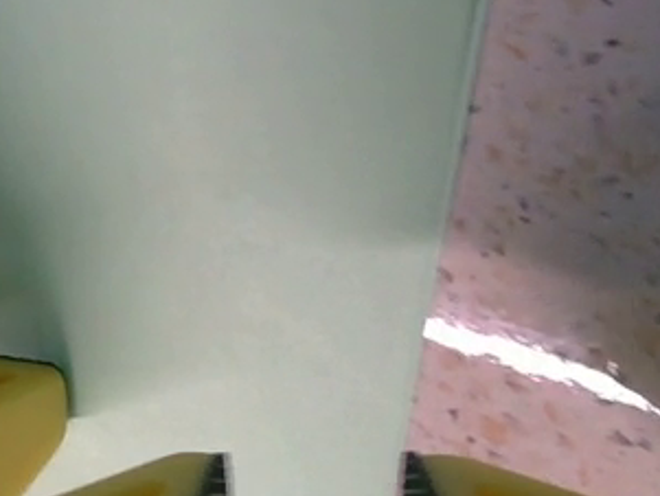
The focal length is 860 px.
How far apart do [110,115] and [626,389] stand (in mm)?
81

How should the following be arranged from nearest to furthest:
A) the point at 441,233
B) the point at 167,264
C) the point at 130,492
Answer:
1. the point at 130,492
2. the point at 441,233
3. the point at 167,264

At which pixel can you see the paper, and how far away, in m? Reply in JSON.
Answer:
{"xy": [213, 80], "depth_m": 0.120}

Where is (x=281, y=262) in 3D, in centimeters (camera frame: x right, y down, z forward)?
(-0.7, 0.2, 12.7)

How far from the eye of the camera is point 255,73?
117mm

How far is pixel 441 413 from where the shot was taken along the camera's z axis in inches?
4.78

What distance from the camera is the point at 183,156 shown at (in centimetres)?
12.7

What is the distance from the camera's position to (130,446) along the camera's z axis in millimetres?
155

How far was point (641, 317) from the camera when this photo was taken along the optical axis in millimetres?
97

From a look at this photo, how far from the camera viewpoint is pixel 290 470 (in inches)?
5.65

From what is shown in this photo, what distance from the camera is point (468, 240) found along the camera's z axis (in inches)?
4.27

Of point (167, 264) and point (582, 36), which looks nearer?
point (582, 36)

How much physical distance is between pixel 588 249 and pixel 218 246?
5.7cm

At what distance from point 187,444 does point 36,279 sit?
38 millimetres

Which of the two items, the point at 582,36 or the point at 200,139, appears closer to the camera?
the point at 582,36

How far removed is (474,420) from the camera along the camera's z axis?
0.118 meters

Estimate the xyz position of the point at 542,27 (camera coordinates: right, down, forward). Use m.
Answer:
(0.023, -0.024, 0.092)
